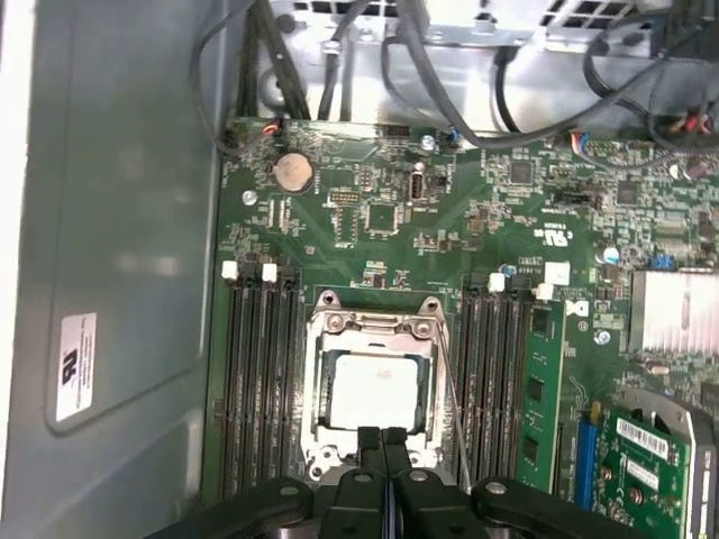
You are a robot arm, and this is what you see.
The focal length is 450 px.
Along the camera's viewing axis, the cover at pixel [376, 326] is 0.234 metres out.
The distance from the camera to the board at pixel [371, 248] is 0.240 metres.
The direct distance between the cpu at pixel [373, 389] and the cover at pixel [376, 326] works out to 0.033 metres.
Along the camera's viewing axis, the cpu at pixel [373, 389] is 0.231 metres out.
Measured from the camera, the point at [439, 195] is 0.240 metres away.
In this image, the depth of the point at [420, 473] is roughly 0.116 metres.
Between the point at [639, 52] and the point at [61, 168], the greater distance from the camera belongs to the point at [639, 52].
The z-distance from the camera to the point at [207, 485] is 0.240 metres.
